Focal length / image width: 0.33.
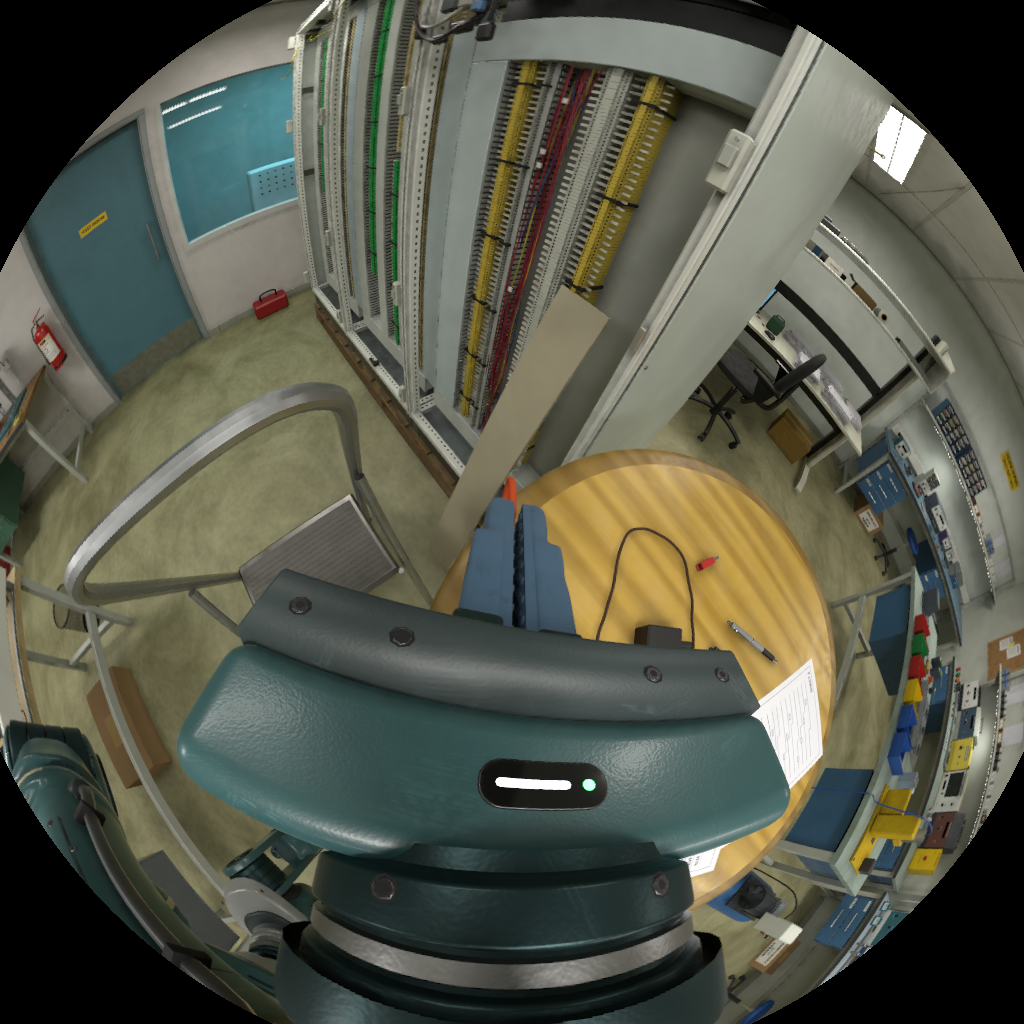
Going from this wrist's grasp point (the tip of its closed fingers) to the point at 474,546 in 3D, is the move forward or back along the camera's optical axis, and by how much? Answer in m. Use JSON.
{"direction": "back", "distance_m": 0.043}

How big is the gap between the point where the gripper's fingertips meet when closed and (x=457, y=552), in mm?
1200

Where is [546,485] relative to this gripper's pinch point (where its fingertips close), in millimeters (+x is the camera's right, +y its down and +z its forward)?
(44, -38, 282)

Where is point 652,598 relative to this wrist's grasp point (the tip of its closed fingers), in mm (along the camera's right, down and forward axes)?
(177, 105, 244)

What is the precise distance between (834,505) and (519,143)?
12.817 ft

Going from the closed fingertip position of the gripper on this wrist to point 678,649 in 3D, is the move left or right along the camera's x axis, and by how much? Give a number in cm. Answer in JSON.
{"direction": "right", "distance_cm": 3.9}

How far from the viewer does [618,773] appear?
40 mm

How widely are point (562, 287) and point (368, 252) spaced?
3.991 ft

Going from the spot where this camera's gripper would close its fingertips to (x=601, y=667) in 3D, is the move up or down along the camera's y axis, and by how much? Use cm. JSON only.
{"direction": "down", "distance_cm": 2.7}

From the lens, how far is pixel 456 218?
685 mm

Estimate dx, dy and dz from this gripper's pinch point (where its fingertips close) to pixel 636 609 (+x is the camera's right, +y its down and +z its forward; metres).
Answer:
(0.152, 0.115, 0.234)

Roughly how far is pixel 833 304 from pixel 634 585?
4.166m

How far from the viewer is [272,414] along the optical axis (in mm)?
223

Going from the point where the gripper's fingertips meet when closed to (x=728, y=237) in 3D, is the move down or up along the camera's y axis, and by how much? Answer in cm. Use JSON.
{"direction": "up", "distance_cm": 35.8}

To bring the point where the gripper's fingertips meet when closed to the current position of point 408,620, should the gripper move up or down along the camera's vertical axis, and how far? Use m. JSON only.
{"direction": "down", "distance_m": 0.016}

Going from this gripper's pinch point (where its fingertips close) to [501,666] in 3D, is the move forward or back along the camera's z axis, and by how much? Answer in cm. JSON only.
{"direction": "back", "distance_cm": 9.7}

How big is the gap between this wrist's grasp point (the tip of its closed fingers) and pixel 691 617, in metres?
0.362

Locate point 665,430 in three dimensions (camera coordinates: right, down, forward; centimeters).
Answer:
(105.8, -56.2, 214.1)

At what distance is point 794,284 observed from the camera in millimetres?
2143

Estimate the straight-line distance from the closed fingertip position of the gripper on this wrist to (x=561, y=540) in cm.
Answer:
26.2
